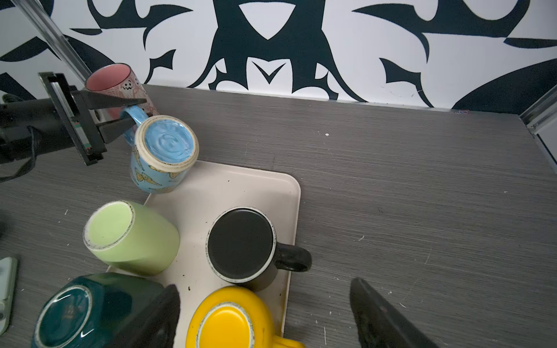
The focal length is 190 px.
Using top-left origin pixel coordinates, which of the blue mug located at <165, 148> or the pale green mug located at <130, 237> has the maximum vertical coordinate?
the pale green mug
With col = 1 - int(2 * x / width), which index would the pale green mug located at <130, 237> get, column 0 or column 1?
column 1
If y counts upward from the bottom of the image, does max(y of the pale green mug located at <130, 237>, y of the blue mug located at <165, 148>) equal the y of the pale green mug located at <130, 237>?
no
